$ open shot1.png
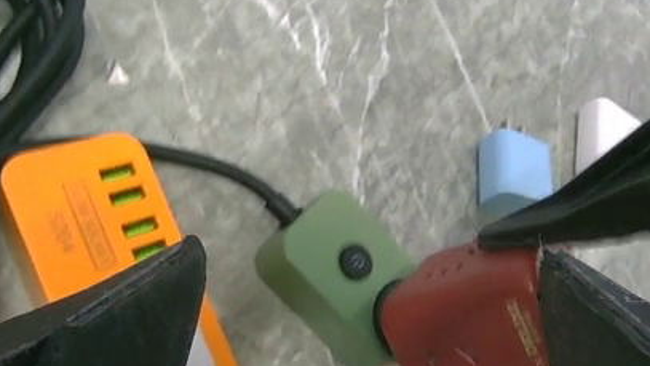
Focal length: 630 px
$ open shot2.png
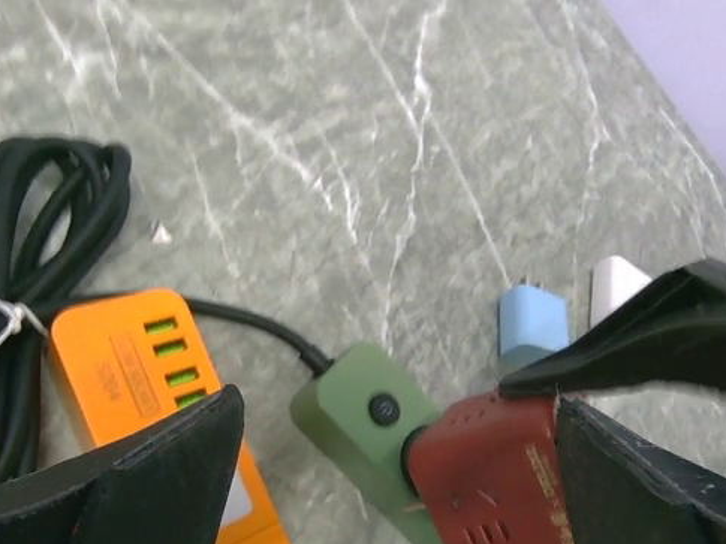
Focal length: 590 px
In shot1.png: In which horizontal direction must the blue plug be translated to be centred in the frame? left
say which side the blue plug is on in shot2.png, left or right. right
